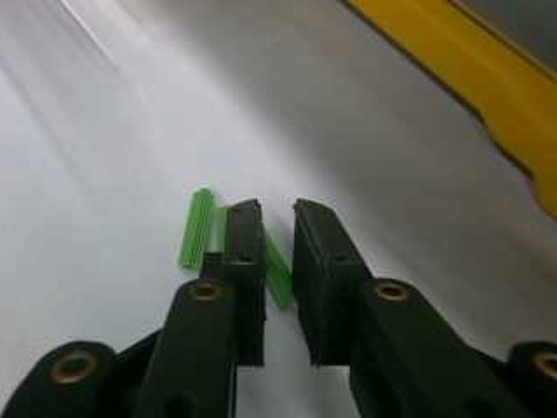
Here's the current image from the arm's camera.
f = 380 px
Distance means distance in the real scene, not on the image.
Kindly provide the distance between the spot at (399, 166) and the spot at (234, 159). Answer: 5.5 cm.
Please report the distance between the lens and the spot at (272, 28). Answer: 14.9 cm.
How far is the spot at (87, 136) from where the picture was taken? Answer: 12.4 cm.
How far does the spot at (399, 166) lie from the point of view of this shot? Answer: 12.9 cm.
